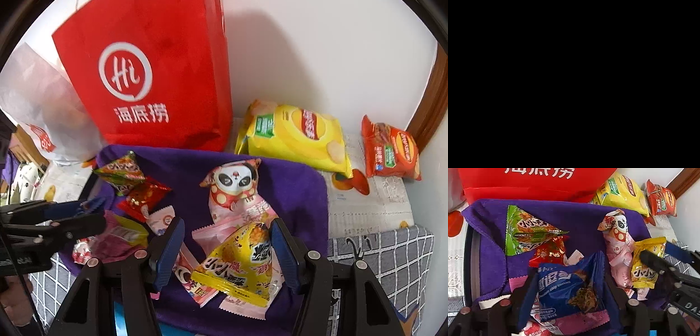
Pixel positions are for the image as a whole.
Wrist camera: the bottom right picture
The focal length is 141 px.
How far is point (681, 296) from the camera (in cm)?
8.9
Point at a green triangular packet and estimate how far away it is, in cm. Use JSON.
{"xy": [525, 229], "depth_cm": 15.1}
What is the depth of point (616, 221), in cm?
21.4
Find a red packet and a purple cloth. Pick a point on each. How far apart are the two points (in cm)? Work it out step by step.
Red packet: pixel (548, 252), depth ~ 18.3 cm
Purple cloth: pixel (496, 256), depth ~ 17.3 cm
Gap in the image plane ~ 7.3 cm
Depth gap = 18.3 - 17.3 = 1.0 cm
Distance = sqrt(gap in the image plane**2 + depth gap**2) = sqrt(7.3**2 + 1.0**2) = 7.4 cm
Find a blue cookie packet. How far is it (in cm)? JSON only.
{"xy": [569, 284], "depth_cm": 10.4}
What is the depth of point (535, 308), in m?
0.130
